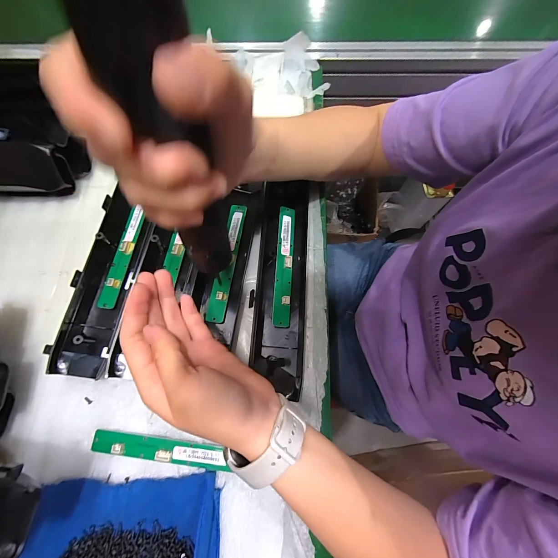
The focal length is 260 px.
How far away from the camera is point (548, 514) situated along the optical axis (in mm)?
174

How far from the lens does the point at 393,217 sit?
108.2 centimetres

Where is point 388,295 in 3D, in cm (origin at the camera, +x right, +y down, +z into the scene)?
(16.4, 2.5, 39.7)

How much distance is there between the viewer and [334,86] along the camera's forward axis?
1.470ft

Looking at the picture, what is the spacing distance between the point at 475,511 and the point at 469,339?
0.448 feet

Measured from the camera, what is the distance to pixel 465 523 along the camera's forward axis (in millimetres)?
212

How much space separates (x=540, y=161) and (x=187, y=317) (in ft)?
0.95

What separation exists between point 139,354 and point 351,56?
0.51 metres

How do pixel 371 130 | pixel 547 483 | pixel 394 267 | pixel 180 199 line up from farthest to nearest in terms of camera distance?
pixel 394 267 > pixel 371 130 > pixel 547 483 > pixel 180 199

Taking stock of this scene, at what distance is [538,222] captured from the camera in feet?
0.59

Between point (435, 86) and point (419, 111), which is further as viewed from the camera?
point (435, 86)

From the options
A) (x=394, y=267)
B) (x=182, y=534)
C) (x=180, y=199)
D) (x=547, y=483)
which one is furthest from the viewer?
(x=394, y=267)

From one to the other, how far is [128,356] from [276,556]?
210 mm

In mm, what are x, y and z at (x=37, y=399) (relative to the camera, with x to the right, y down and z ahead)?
(-236, 118, 259)

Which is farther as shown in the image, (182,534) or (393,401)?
(393,401)

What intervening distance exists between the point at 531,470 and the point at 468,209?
0.703 ft

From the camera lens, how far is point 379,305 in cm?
40.2

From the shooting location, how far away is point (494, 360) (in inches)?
8.30

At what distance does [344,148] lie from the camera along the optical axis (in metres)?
0.27

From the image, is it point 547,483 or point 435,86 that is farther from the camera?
point 435,86

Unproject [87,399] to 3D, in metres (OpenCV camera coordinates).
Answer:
(-0.187, 0.117, 0.258)

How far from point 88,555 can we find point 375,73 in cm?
67.1

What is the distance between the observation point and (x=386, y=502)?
216mm
